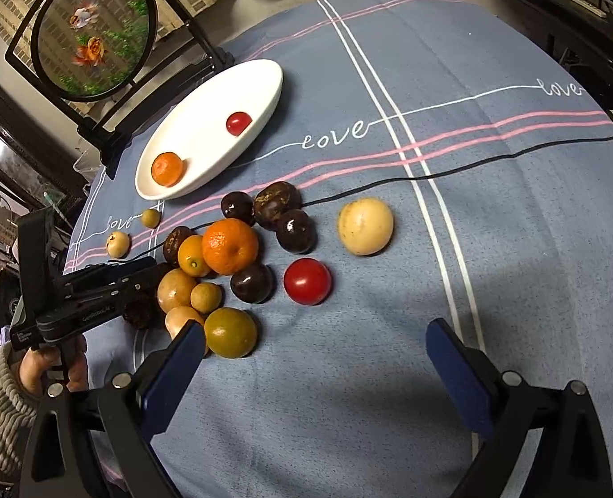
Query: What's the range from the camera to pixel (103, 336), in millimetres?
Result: 293 mm from the camera.
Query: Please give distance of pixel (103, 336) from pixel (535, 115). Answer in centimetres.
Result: I get 55.6 cm.
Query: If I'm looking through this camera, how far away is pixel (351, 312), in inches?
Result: Depth: 6.9 in.
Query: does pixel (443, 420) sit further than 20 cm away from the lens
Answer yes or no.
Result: No
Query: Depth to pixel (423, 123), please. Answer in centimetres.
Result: Maybe 20.2 cm.
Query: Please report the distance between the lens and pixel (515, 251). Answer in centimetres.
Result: I'd say 13.7 cm.
